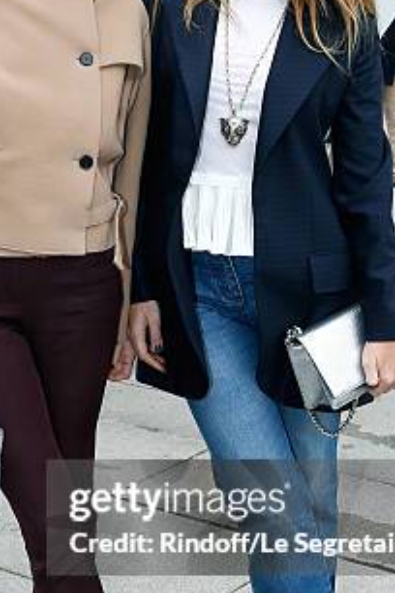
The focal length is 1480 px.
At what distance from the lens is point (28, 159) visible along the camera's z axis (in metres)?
2.66

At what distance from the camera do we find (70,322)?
2766 millimetres

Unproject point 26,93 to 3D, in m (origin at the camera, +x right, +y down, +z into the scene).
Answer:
(-0.30, -0.36, 2.62)

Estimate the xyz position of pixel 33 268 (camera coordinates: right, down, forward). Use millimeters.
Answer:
(-300, -52, 2716)

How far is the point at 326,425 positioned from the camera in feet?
9.70

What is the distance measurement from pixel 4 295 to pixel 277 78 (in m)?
0.64

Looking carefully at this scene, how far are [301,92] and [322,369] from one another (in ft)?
1.68

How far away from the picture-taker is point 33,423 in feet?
8.99

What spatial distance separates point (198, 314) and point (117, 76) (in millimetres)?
489

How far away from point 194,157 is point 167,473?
2.27m

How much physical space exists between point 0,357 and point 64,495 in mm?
304

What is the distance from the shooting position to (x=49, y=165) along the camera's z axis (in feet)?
8.79

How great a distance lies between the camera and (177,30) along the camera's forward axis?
283cm

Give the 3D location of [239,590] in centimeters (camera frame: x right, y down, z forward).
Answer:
(11, 78, 396)

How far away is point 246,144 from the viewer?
110 inches

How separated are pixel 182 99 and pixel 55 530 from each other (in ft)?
2.76

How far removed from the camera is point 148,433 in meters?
5.36

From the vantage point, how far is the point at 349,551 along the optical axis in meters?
4.21
